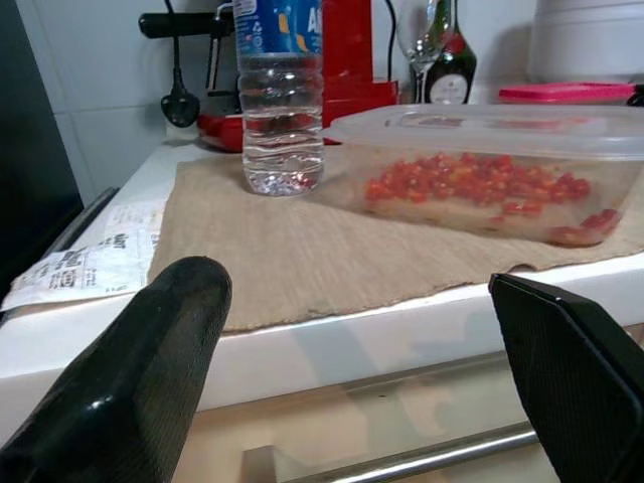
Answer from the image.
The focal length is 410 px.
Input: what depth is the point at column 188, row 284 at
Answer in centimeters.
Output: It's 8.3 centimeters away.
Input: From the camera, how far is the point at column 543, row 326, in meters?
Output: I'd say 0.079 meters.
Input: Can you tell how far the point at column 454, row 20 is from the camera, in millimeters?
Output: It's about 587 millimeters away.
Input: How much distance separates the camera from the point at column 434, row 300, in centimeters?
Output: Estimated at 18.4 centimeters.
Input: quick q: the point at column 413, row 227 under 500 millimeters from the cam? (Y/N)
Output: Y
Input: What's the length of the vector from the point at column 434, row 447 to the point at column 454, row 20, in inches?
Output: Looks like 22.9 inches.
